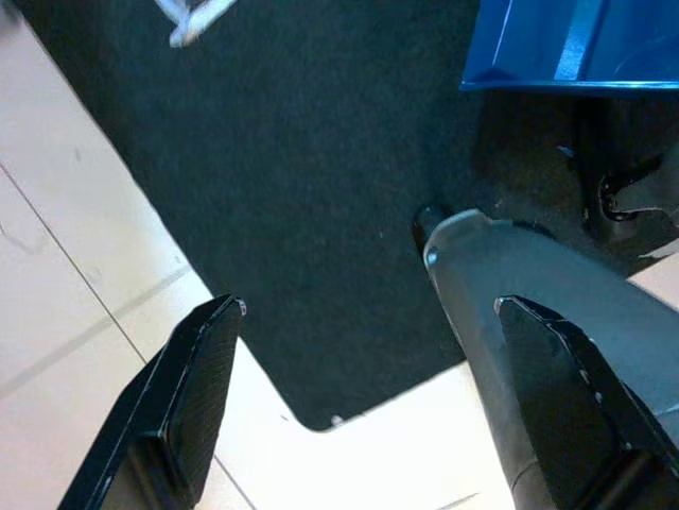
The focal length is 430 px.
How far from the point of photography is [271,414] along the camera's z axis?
769mm

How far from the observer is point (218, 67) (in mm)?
635

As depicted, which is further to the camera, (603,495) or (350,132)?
(350,132)

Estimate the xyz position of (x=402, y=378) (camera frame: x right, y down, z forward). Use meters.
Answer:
(0.099, 0.204, 0.718)

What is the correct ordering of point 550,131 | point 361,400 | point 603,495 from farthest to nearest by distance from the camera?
point 361,400
point 550,131
point 603,495

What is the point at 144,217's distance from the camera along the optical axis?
70.9cm

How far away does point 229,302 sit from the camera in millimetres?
103

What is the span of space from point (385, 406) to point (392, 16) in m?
0.602

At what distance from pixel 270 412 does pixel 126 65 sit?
610mm

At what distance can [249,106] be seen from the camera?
64.5 cm

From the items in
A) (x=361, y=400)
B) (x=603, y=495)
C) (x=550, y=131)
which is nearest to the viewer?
(x=603, y=495)

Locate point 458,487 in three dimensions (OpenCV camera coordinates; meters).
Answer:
(0.207, 0.412, 0.769)

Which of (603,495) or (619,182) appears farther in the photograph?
(619,182)

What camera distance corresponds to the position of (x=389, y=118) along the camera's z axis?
0.622 m

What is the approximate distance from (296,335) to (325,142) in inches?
12.41

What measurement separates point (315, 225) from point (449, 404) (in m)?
0.377

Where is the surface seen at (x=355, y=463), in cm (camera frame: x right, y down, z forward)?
(2.4, 37.6, 78.2)

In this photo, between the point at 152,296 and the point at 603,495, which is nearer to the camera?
the point at 603,495

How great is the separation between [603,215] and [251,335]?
1.874 feet

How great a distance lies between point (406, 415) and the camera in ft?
2.457

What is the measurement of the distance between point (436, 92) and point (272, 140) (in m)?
0.249

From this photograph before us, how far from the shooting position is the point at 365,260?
2.216 ft

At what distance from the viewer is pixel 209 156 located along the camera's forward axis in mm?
668
